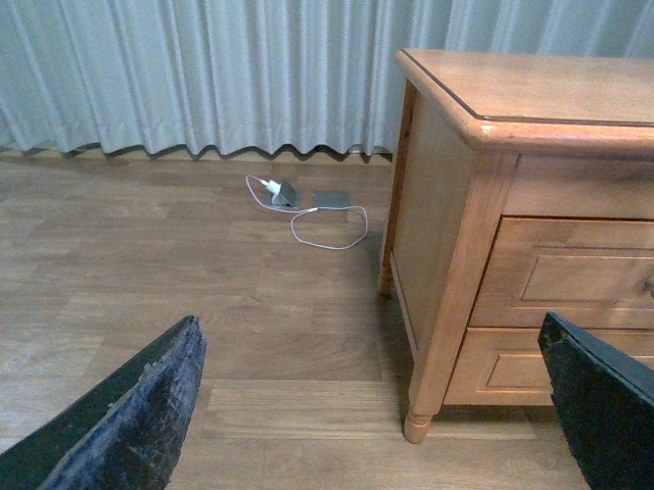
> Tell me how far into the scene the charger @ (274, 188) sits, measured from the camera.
1.36m.
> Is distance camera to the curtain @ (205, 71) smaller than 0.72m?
No.
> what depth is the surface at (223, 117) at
1.54m.
